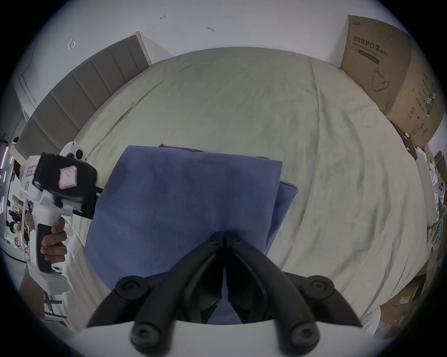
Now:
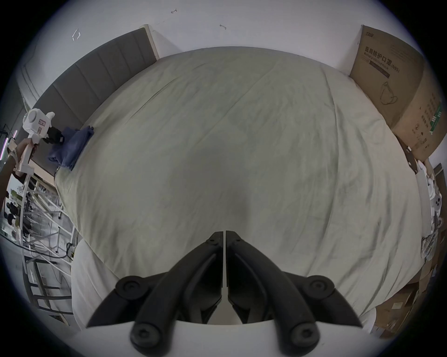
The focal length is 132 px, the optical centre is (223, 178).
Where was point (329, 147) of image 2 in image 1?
[308, 128]
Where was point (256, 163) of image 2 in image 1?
[224, 148]
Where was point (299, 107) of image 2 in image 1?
[277, 94]
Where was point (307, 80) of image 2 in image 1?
[290, 71]
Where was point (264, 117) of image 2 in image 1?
[237, 106]
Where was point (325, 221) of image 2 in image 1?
[303, 205]
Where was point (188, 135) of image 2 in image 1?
[165, 129]
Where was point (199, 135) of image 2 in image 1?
[174, 128]
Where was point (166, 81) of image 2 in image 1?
[154, 84]
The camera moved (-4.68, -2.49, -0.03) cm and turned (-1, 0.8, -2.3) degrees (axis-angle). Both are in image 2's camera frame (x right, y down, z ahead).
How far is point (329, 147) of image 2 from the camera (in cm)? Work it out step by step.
In image 1: (308, 128)
Lens distortion: too large to triangulate
Estimated depth ≈ 18.5 cm
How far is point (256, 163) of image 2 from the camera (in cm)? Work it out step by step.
In image 1: (224, 148)
Lens distortion: small
Without the rotation = (224, 148) rotated by (1, -0.8, 2.3) degrees = (223, 146)
Parallax in x = 223 - 256 = -33 px
Pixels from centre = 223 - 223 = 0 px
Depth = (focal length * move right - pixels from centre * move ahead) / parallax = (132 * (-4.68) - 0 * (-0.03)) / (-33) = (-617.76 - 0) / (-33) = -617.76 / (-33) = 18.7 cm
